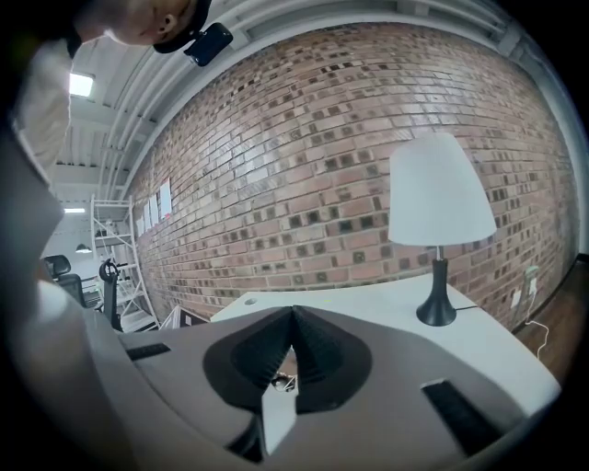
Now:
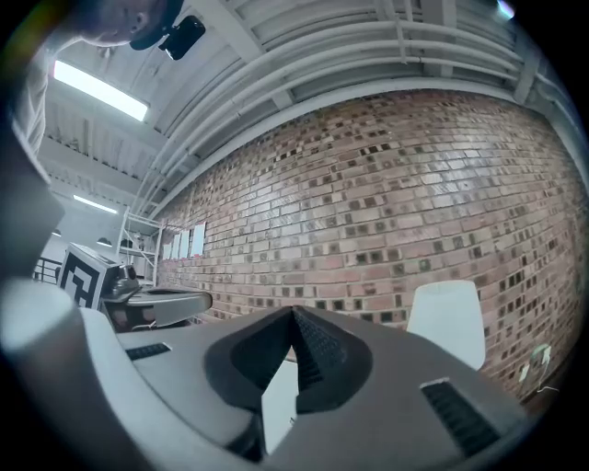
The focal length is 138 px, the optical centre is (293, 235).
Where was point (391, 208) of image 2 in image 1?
[357, 114]
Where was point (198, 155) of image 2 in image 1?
[153, 120]
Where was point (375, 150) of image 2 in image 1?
[337, 68]
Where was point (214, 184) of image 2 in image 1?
[173, 138]
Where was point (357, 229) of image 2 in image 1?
[323, 136]
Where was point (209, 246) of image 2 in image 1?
[176, 200]
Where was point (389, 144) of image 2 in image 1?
[352, 63]
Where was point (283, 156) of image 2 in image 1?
[241, 88]
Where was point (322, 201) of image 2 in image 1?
[284, 118]
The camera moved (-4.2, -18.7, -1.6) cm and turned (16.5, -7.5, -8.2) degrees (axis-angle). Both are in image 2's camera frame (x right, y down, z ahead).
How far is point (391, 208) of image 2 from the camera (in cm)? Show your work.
Same point in image 1: (357, 114)
Lens distortion: too large to triangulate
Depth ≈ 50.0 cm
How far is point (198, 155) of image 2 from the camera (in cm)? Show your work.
Same point in image 1: (153, 120)
Lens distortion: too large to triangulate
Depth ≈ 155.1 cm
